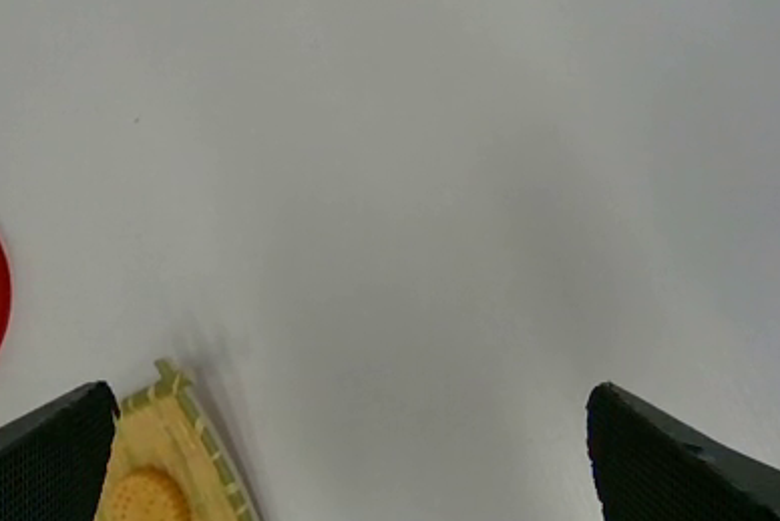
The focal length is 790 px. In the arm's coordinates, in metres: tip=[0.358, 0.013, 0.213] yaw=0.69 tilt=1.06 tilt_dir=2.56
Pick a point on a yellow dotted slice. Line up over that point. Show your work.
Yellow dotted slice: pixel (147, 507)
Where the gripper would land: (569, 385)
Gap right in the image ≈ -0.208 m
Gap up in the image ≈ -0.063 m
Image right, in the arm's axes = (cos(yaw), sin(yaw)) = (cos(0.69), sin(0.69)) = (0.771, 0.637)
Image up, in the arm's axes = (-sin(yaw), cos(yaw)) = (-0.637, 0.771)
Move = gap right · image right + gap up · image up = -0.208 · (0.771, 0.637) + (-0.063) · (-0.637, 0.771) = (-0.120, -0.181) m
New position = tip + move = (0.358, 0.013) + (-0.120, -0.181) = (0.238, -0.168) m
Length of the move = √((-0.120)² + (-0.181)²) = 0.217 m
Already lined up (within 0.02 m)? 0.217 ≥ 0.02, so no
